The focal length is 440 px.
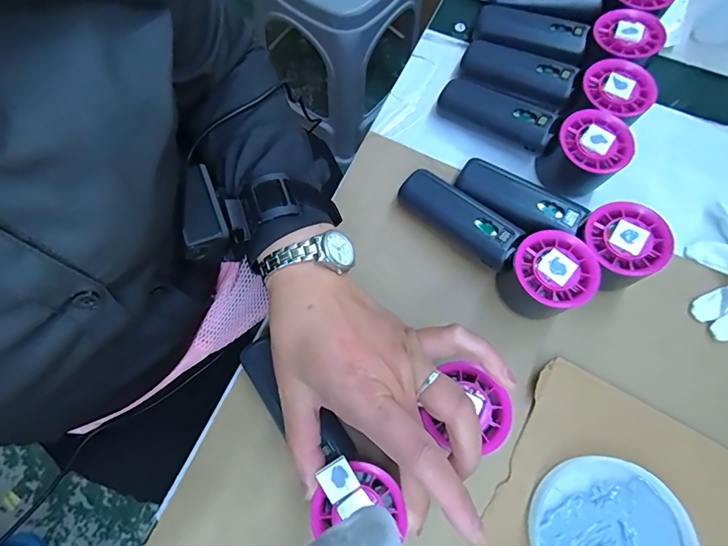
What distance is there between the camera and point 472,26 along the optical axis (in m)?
0.437

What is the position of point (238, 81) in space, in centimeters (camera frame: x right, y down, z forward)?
(-9.5, -14.4, 31.4)

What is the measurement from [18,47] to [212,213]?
156mm

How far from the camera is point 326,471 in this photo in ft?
0.887

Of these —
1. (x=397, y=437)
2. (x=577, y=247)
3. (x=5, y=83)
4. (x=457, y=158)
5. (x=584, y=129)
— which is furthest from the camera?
(x=457, y=158)

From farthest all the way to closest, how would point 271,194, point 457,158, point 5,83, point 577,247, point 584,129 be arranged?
point 457,158 → point 584,129 → point 577,247 → point 271,194 → point 5,83

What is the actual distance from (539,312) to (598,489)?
0.408 ft

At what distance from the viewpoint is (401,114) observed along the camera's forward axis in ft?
1.365

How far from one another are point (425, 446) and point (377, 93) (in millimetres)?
1252

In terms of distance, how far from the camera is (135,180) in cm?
19.1

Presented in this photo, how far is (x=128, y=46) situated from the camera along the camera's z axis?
18.1 cm

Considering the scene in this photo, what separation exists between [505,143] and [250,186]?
23.0 centimetres

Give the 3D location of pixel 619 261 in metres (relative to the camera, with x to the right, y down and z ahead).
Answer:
(0.181, -0.010, 0.328)

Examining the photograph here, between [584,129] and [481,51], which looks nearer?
[584,129]

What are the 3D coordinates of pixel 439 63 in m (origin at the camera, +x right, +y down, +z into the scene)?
(0.074, -0.209, 0.429)

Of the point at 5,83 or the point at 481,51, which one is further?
the point at 481,51

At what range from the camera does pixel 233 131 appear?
1.015 feet

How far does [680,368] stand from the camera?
14.01 inches

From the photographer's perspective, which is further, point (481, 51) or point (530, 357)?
point (481, 51)

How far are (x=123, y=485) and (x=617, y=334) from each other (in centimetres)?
51.1

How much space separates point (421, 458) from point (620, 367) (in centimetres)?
20.6

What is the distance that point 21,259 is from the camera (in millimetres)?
170

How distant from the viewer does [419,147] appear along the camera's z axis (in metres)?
0.400
